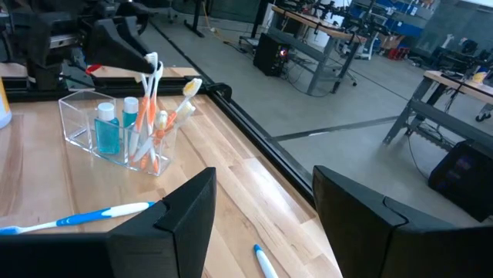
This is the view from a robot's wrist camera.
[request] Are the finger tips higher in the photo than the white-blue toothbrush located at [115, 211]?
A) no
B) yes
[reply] B)
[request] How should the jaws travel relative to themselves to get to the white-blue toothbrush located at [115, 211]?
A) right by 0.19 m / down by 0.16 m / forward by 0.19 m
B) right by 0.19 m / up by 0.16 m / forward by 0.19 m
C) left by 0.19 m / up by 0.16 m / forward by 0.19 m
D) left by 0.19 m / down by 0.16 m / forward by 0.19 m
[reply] D)
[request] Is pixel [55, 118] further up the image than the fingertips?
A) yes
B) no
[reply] A)
